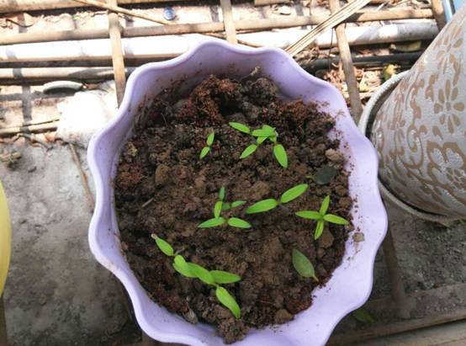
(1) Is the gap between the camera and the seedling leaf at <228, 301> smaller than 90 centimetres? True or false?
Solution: True.
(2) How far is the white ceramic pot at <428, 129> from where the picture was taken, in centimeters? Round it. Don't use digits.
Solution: Forty-three centimetres.
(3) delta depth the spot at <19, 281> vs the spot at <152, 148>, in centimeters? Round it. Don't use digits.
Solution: Thirteen centimetres.
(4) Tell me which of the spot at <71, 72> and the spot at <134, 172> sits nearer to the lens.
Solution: The spot at <134, 172>.
